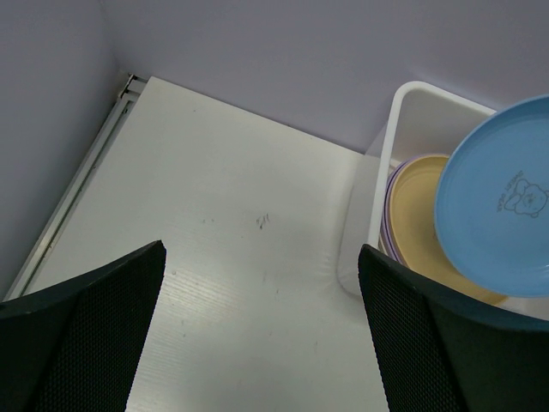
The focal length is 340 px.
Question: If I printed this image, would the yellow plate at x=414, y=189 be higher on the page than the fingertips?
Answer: yes

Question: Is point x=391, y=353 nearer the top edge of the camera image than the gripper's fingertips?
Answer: no

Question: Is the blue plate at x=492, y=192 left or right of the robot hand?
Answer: right

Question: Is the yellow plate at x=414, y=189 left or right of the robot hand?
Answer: right

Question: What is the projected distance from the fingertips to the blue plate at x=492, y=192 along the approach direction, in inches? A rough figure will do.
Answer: 6 in

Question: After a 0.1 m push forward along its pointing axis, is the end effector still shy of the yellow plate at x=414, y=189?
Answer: yes

